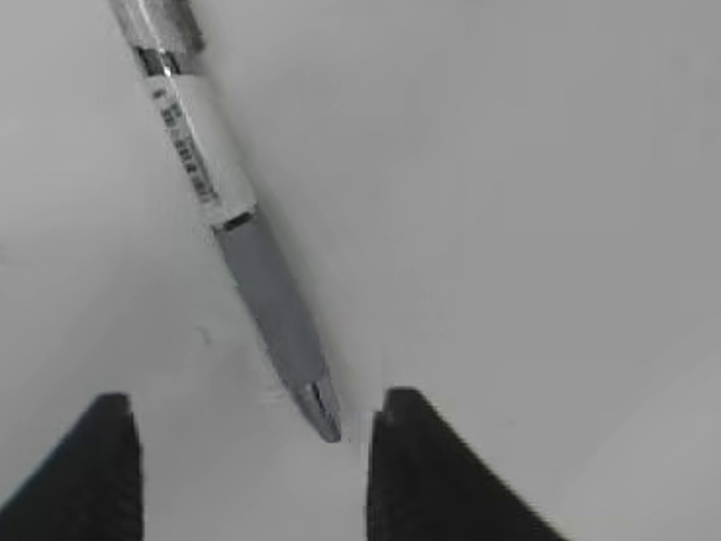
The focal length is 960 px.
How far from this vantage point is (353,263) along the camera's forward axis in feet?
0.706

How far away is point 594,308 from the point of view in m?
0.222

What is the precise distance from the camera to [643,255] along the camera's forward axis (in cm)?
22.1

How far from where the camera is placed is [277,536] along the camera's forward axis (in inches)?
9.00

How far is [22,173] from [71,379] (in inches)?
1.90

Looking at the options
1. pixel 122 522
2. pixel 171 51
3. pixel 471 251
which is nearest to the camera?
pixel 122 522

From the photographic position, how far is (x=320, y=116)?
207mm

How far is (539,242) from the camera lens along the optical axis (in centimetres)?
21.8

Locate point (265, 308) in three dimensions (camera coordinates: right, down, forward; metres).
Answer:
(-0.021, 0.008, 0.209)

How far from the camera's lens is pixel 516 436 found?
0.228 meters

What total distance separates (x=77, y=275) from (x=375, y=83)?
3.08 inches

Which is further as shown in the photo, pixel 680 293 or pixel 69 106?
pixel 680 293

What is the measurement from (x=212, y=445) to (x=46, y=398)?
4.0cm

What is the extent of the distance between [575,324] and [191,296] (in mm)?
86

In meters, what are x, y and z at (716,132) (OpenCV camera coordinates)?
(0.076, -0.030, 0.216)

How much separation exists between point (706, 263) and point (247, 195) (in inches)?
4.03

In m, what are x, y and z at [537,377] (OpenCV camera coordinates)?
(0.040, 0.024, 0.225)

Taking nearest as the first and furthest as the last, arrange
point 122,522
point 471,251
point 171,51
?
point 122,522 → point 171,51 → point 471,251

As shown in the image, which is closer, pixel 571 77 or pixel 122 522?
pixel 122 522

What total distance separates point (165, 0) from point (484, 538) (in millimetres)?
140

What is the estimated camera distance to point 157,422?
220 millimetres

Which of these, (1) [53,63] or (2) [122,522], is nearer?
(2) [122,522]

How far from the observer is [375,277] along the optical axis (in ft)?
0.709
